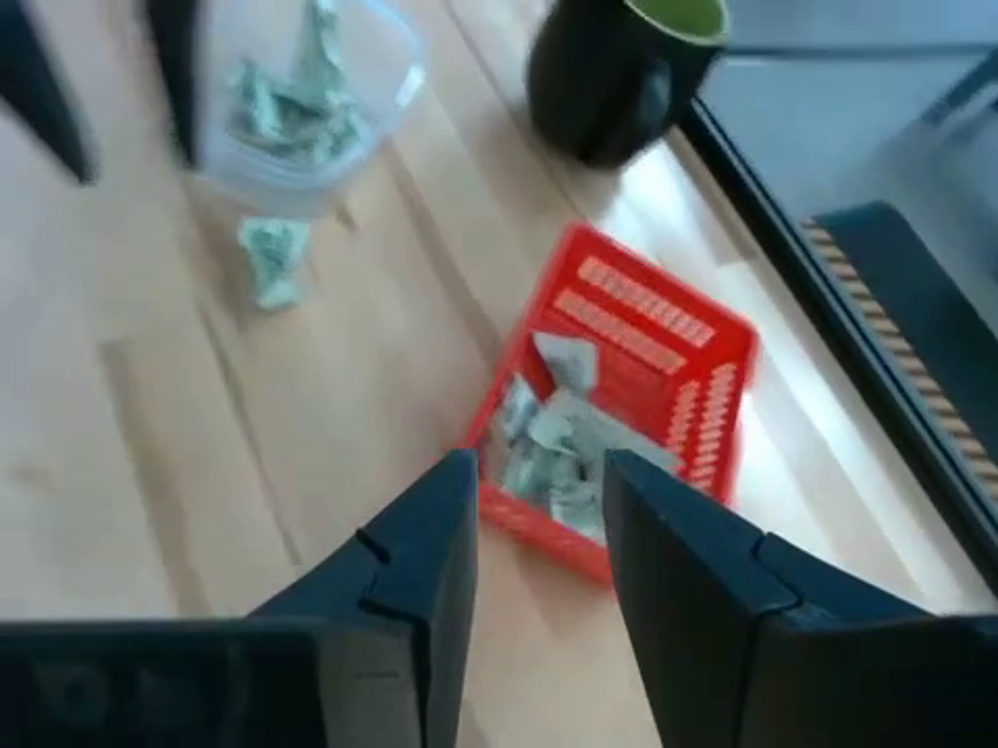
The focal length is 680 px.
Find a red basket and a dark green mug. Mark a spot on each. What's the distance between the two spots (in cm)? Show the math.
Red basket: pixel (558, 447), depth ≈ 31.1 cm
Dark green mug: pixel (620, 73), depth ≈ 36.9 cm
Gap in the image plane ≈ 20.1 cm
Depth gap = 36.9 - 31.1 = 5.8 cm
Straight-line distance = sqrt(gap in the image plane^2 + depth gap^2) = sqrt(20.1^2 + 5.8^2) = 20.9 cm
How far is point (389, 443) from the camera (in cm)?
30.5
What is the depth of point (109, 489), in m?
0.256
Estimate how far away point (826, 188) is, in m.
2.133
